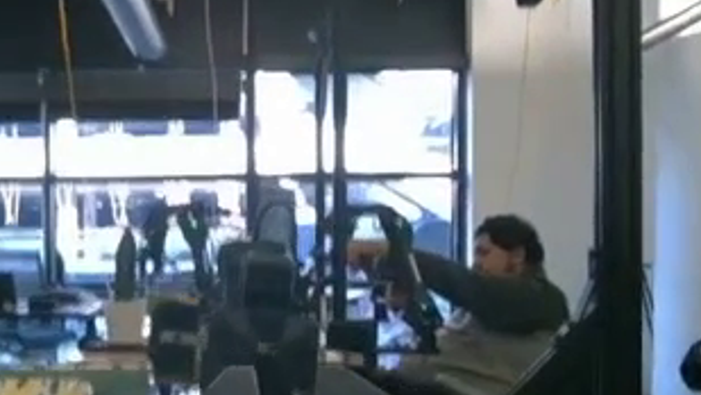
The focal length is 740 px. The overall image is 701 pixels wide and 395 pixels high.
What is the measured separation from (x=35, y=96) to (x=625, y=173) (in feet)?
13.921

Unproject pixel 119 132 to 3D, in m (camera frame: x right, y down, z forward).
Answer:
(-1.422, -0.403, 4.417)

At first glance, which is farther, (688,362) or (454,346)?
(454,346)

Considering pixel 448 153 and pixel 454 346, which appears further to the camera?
pixel 448 153

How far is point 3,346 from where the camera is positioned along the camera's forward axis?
3948 mm

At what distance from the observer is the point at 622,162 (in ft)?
2.602

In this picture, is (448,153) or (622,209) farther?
(448,153)

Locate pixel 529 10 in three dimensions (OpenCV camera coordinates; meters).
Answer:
(1.009, -1.072, 4.647)

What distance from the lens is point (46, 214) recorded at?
4252 millimetres

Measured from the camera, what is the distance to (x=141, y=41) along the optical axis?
430.9 centimetres

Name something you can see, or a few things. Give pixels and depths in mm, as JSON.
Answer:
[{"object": "person", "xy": [504, 293], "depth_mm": 2336}]

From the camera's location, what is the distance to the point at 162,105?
4494 millimetres

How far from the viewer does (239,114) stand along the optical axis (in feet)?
14.923

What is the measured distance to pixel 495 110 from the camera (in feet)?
14.913

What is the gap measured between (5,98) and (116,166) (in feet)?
2.672

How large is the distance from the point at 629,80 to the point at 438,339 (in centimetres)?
164.7

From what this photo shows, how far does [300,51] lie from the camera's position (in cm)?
467.5

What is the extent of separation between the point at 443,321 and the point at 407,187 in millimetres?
2304
